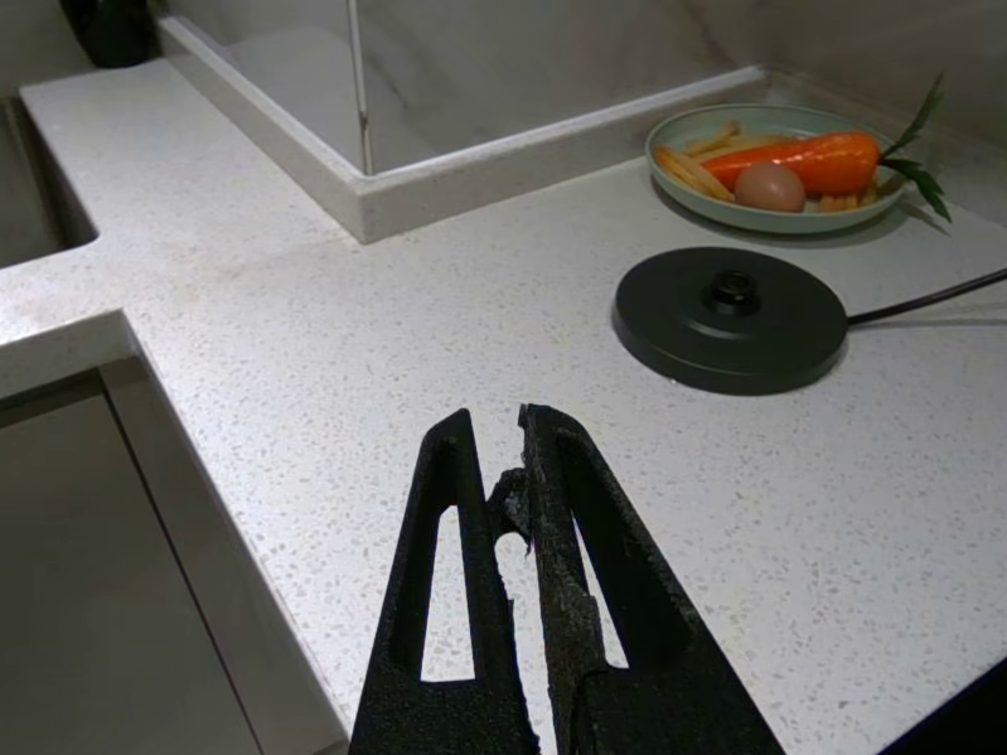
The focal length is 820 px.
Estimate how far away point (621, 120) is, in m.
0.674
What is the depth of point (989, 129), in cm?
61.8
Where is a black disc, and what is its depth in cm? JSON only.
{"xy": [731, 319], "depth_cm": 50.3}
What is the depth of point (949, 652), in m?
0.354
